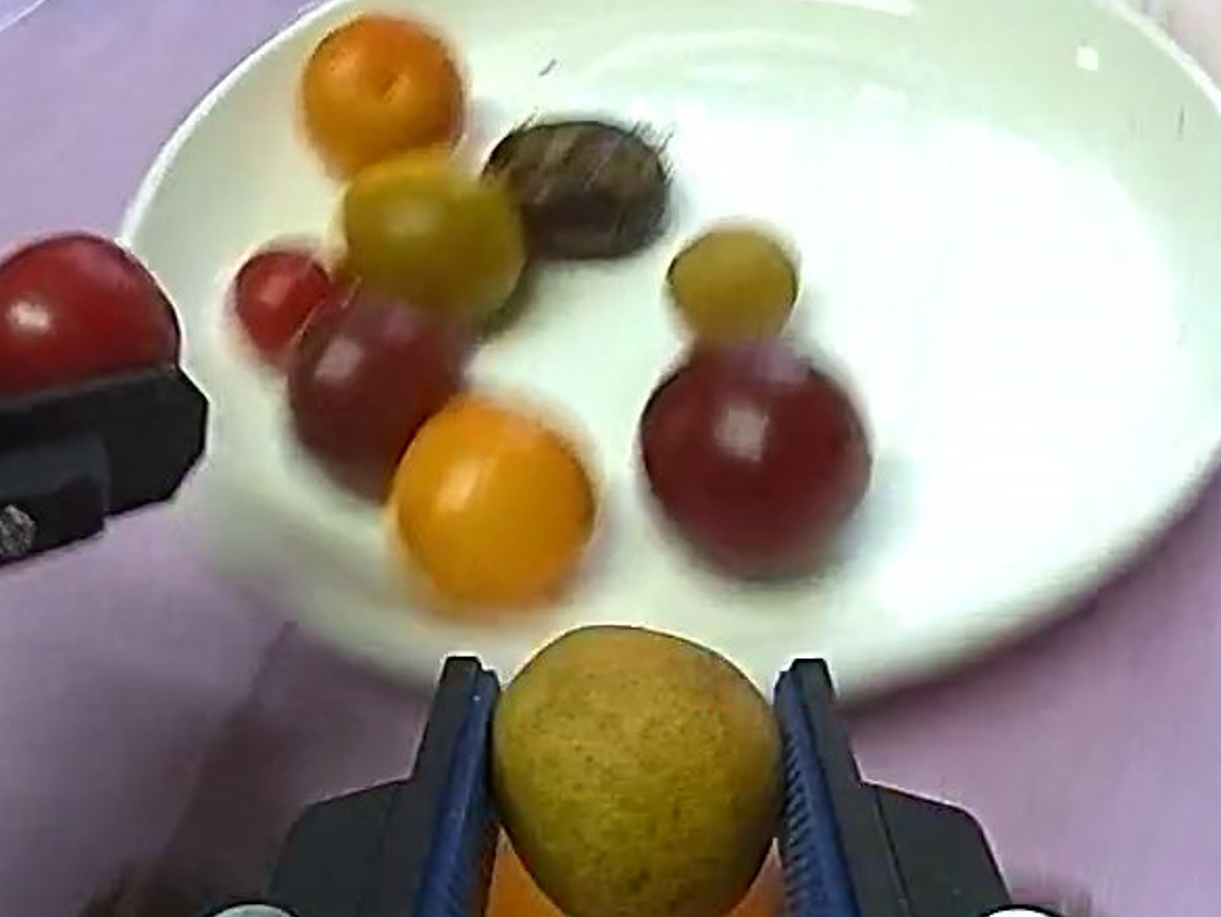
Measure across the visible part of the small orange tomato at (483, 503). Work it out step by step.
Actual size ≈ 3.5 cm
Edge pixels: (400, 462), (583, 553)
Size in pixels = √((583 - 400)² + (553 - 462)²) = 204 px
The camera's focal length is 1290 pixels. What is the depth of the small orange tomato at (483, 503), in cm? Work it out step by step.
Distance from the camera = focal length × actual size / size in pixels = 1290 × 3.5 / 204 = 22.1 cm
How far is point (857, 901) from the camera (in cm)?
8.1
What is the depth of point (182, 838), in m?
0.21
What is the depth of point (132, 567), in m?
0.26
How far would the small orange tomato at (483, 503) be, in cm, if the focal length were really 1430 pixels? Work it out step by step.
Distance from the camera = focal length × actual size / size in pixels = 1430 × 3.5 / 204 = 24.5 cm
